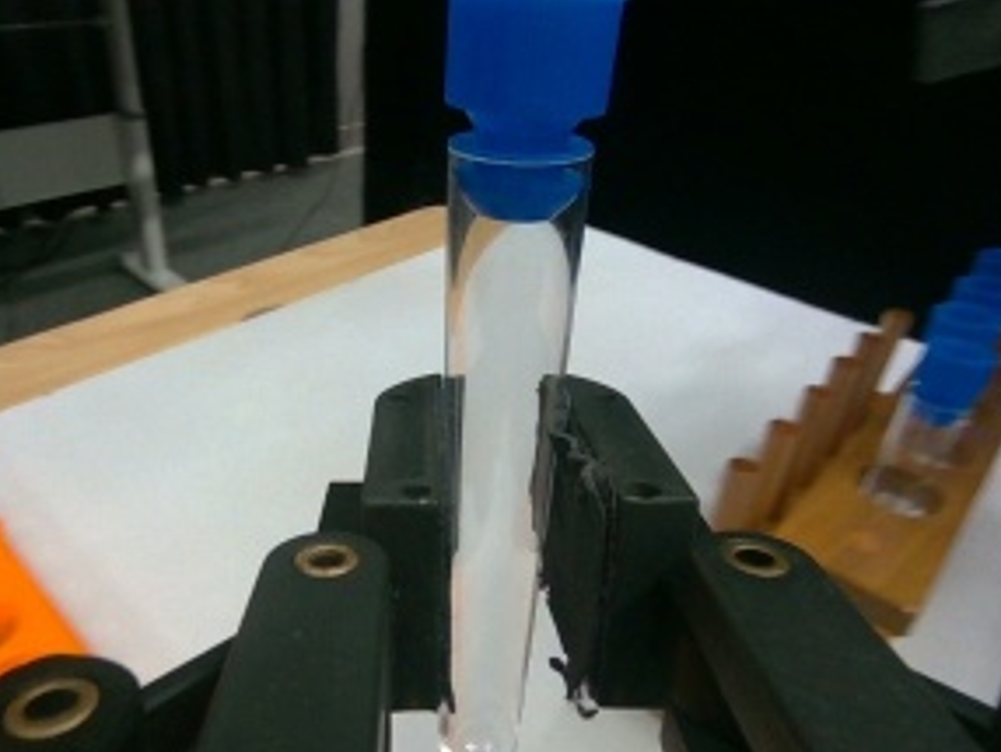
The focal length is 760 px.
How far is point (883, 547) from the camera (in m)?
0.19
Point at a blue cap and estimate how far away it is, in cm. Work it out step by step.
Pixel: (950, 376)
Endpoints: (930, 418), (968, 343)
Size in pixels = √((968 - 930)² + (418 - 343)²) = 84 px
Real size ≈ 2.1 cm
Distance from the camera = focal length · real size / size in pixels = 760 · 2.1 / 84 = 19.0 cm
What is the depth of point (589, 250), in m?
0.56
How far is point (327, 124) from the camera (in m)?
2.57
